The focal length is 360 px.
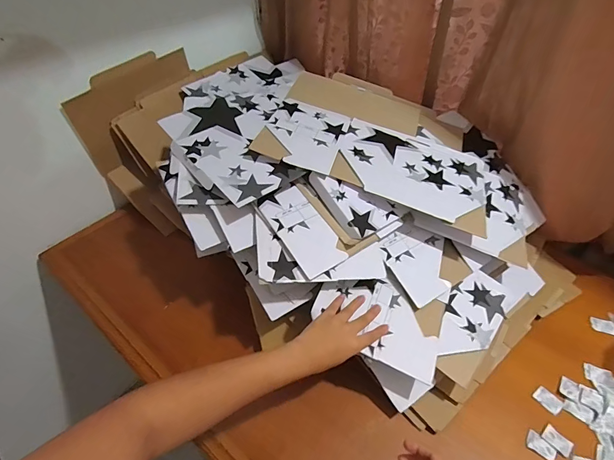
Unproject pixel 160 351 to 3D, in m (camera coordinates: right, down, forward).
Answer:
(-0.278, 0.231, 0.677)

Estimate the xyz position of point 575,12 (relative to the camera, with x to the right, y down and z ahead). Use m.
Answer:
(0.407, -0.331, 0.540)

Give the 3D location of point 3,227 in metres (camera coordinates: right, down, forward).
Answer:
(-1.003, -0.008, 1.176)

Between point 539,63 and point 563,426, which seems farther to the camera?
point 539,63

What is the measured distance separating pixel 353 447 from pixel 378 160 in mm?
470

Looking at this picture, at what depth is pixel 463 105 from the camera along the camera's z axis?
0.826 meters

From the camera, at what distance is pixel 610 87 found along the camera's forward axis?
0.565 m

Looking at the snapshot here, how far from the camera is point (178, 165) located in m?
0.613

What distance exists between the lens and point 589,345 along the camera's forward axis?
0.652 m

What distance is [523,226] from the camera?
680mm

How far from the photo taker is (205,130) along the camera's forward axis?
0.656 metres

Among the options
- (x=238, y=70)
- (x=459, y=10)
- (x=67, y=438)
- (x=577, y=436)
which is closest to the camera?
(x=67, y=438)

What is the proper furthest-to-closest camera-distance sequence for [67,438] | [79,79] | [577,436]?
1. [79,79]
2. [577,436]
3. [67,438]

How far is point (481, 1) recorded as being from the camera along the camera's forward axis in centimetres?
67.1

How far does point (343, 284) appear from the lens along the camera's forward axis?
58.4 centimetres

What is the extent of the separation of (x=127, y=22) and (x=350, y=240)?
2.600 feet

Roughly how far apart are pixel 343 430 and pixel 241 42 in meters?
1.110

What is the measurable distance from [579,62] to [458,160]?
230 millimetres

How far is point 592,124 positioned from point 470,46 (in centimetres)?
28.3

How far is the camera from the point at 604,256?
0.787 meters

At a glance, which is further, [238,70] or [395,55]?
[238,70]

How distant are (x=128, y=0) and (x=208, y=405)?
92.1 centimetres
